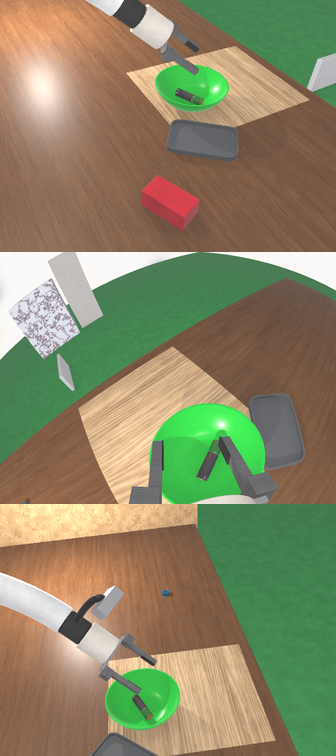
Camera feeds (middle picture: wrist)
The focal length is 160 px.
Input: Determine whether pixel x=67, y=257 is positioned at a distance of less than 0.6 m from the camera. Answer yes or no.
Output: No.
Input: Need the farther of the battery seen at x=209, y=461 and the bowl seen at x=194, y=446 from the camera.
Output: The bowl.
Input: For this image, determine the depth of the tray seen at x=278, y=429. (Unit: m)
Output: Roughly 0.230 m.
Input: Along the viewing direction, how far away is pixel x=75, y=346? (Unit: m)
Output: Roughly 1.769 m.
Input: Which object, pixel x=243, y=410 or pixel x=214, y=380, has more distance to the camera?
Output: Pixel x=214, y=380.
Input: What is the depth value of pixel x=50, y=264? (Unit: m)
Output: Roughly 1.251 m.
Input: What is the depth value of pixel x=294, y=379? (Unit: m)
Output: Roughly 0.283 m.
